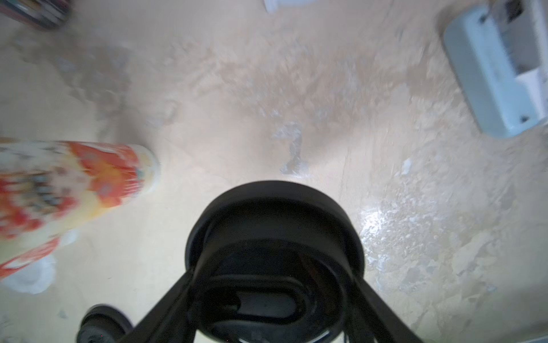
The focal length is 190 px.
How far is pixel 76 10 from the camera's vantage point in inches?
9.01

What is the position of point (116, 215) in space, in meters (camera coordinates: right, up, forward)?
(-0.209, -0.057, 0.260)

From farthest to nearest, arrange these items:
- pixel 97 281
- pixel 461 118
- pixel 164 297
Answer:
pixel 97 281, pixel 461 118, pixel 164 297

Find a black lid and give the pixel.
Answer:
(274, 238)

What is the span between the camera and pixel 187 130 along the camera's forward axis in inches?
8.97

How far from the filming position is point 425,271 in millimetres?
209

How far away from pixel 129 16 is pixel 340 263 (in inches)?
12.18

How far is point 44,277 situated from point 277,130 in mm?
412

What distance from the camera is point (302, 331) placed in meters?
0.083

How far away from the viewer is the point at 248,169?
8.80 inches

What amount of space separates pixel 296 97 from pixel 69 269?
0.395m

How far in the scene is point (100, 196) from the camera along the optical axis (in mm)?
167

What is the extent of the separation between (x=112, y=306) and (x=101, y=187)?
224mm

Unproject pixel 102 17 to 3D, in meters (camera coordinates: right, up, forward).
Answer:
(-0.198, 0.166, 0.225)

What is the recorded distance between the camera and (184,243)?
0.819 ft

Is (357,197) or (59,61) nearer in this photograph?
(357,197)

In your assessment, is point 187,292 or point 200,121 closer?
point 187,292

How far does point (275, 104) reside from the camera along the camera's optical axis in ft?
0.687
